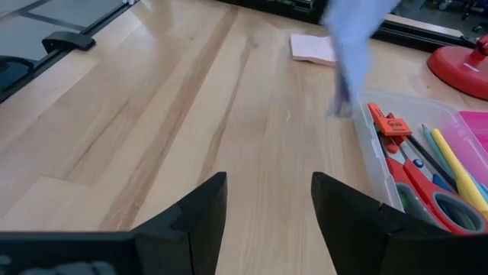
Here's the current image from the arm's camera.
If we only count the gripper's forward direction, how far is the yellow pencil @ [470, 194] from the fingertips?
11.4 cm
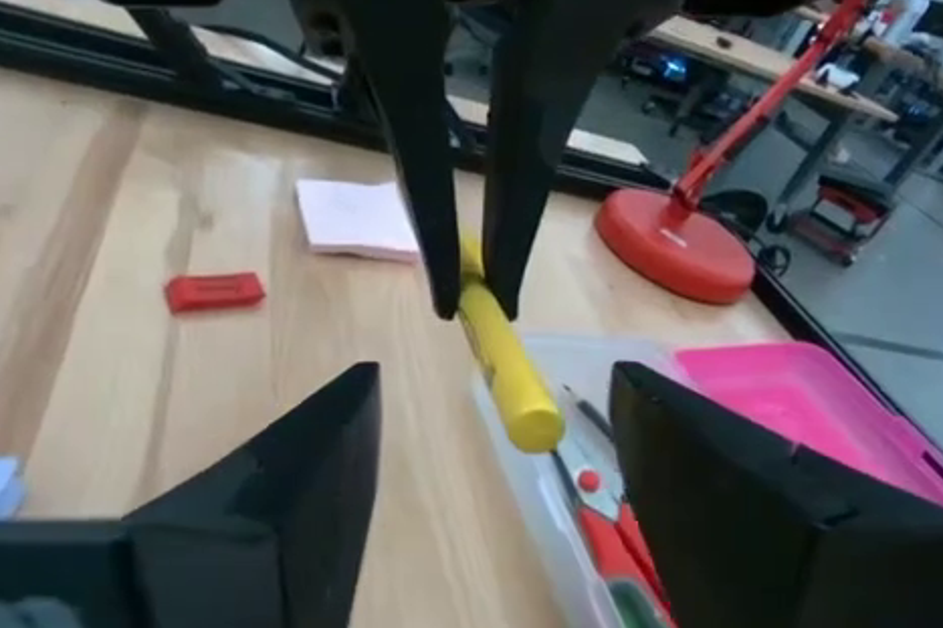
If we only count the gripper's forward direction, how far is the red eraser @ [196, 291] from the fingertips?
22.2 cm
